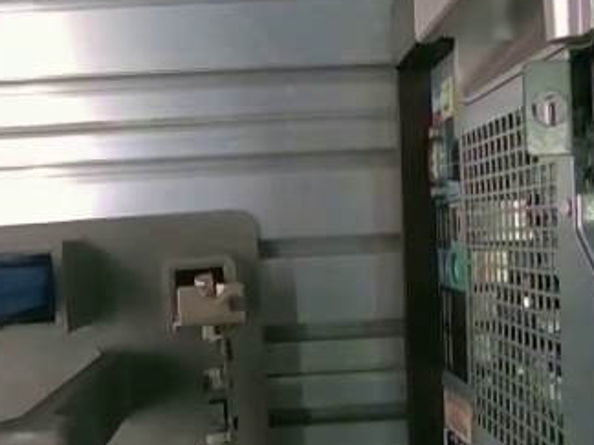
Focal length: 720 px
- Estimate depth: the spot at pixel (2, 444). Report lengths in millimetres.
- roughly 184 millimetres
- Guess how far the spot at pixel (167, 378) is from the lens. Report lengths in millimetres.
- roughly 327 millimetres
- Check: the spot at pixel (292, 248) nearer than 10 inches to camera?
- no
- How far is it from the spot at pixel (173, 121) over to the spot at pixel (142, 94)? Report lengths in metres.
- roughly 0.019 metres
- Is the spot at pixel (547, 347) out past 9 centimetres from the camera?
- yes
